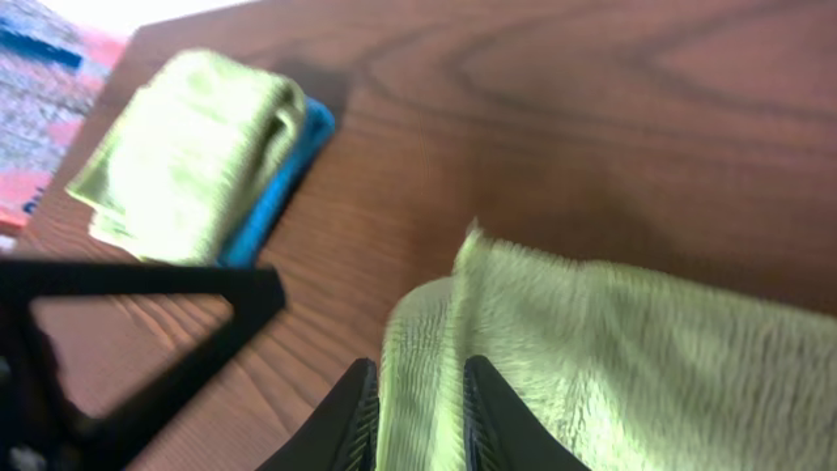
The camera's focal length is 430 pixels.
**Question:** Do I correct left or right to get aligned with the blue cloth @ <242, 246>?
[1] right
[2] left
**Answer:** 2

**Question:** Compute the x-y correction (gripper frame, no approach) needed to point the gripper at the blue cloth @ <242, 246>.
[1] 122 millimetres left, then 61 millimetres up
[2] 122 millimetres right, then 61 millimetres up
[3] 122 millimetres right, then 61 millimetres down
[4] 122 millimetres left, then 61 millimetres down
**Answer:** 4

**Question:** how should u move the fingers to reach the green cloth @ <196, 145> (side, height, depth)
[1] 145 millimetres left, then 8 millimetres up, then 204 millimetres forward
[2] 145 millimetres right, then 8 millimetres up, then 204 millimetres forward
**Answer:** 1

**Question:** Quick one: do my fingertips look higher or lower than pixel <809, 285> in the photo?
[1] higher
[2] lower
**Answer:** 2

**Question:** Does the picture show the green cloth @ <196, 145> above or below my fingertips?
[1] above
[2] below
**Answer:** 1

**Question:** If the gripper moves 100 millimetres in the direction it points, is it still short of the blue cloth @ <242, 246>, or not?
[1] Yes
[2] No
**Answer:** 1

